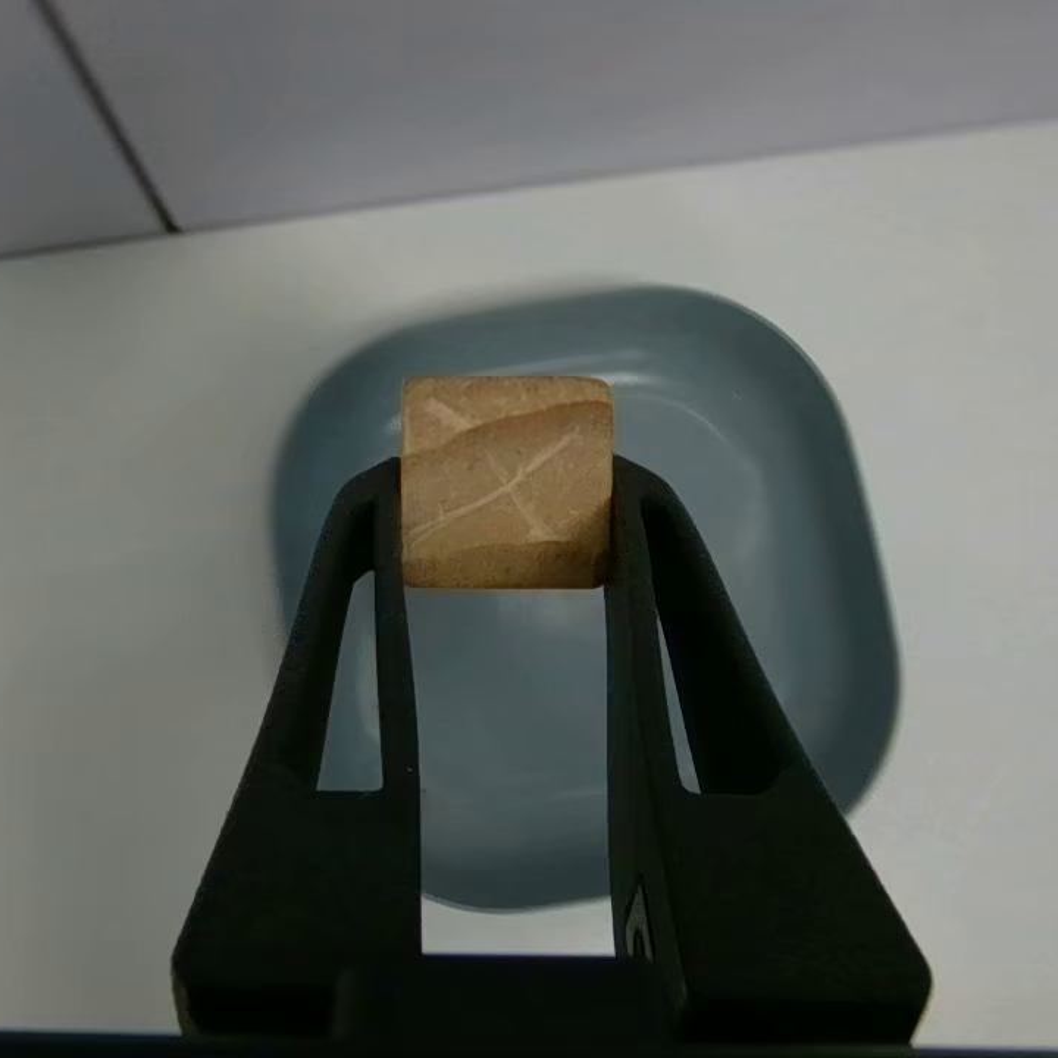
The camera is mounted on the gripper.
<question>With the gripper fingers opening to 2 inches, is the tiny light-brown wooden cube at (503, 435) narrow enough to fit between them? True or false?</question>
<answer>true</answer>
<question>Which horizontal direction in the frame leads the tiny light-brown wooden cube at (503, 435) to the grey-blue dish at (726, 409)?</question>
<answer>right</answer>
<question>If someone dragged the grey-blue dish at (726, 409) to the tiny light-brown wooden cube at (503, 435), would that drag bring the object closer to the camera or farther from it?</question>
<answer>closer</answer>
